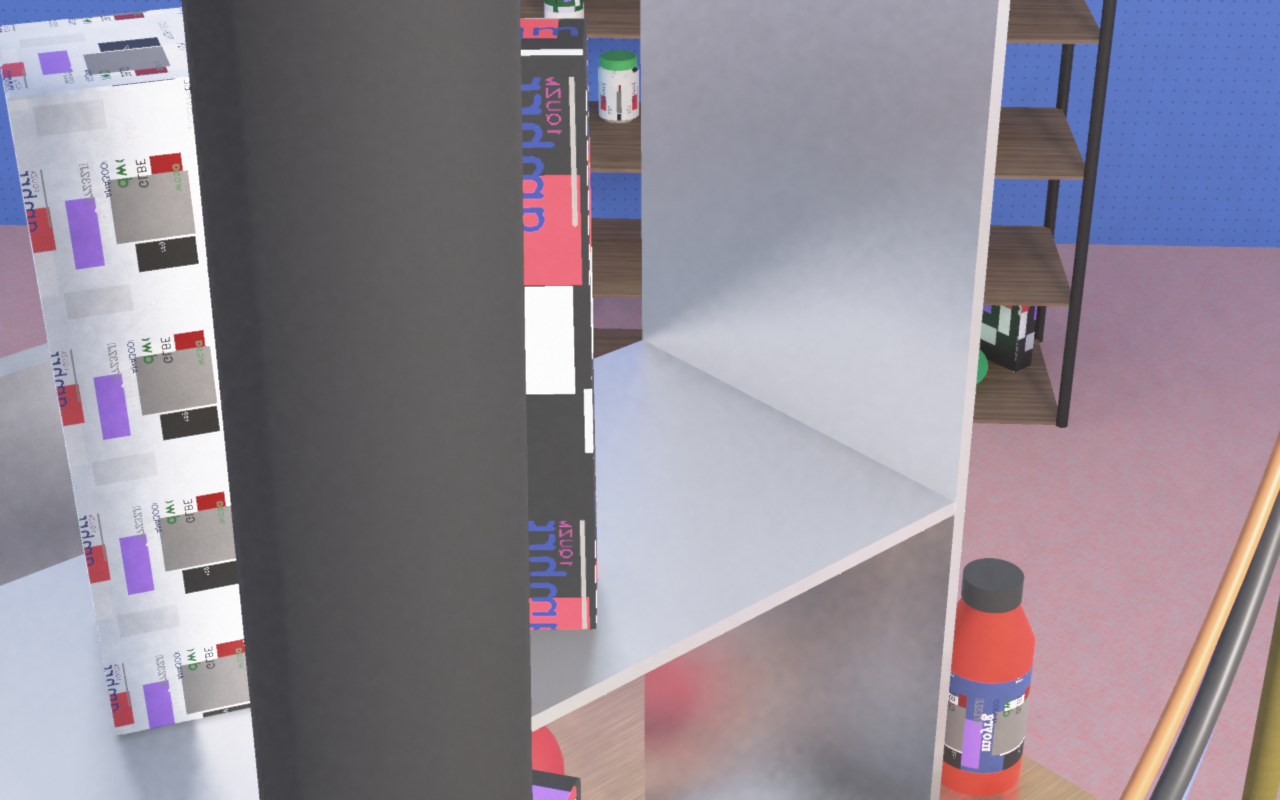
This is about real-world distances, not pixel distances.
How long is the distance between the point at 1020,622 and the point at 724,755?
0.559 feet

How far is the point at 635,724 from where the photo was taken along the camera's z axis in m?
1.024

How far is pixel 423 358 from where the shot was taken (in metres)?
0.373

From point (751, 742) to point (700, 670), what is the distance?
0.133 feet

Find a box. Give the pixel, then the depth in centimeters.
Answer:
(132, 351), 52.6 centimeters

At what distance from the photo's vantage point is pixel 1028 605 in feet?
7.809

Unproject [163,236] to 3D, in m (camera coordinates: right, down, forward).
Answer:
(-0.130, -0.044, 0.514)

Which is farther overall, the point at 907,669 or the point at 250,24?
the point at 907,669

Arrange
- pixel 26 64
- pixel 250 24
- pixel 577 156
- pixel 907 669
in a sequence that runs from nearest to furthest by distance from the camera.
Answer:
pixel 250 24, pixel 26 64, pixel 577 156, pixel 907 669

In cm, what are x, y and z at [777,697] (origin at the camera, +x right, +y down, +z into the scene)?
(6.0, 13.0, 82.7)

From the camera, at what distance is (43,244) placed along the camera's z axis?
1.652 ft

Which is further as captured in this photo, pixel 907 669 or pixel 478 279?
pixel 907 669

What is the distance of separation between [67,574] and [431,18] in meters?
0.378

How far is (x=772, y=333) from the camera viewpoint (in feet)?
2.465

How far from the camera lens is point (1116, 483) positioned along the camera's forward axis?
264.3cm

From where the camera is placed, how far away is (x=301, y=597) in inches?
15.66

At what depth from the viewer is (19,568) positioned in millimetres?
1016

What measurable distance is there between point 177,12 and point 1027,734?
177.4 cm
